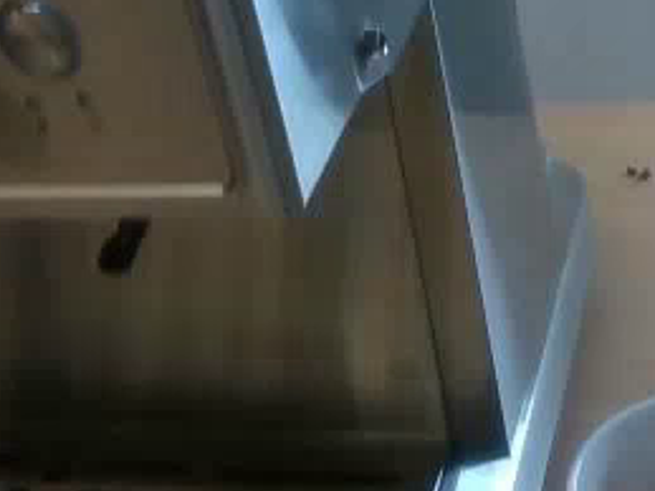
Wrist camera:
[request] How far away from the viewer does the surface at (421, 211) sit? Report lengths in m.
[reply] 0.483
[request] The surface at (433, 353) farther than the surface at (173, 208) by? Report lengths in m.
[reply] 0.153
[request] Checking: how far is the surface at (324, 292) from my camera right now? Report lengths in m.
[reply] 0.507
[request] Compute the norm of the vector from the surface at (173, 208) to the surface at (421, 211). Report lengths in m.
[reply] 0.142
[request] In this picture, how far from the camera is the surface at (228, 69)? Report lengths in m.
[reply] 0.330
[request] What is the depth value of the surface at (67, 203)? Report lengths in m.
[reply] 0.366
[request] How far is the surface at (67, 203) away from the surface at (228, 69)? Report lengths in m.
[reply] 0.061
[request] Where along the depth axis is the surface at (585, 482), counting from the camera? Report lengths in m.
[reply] 0.459
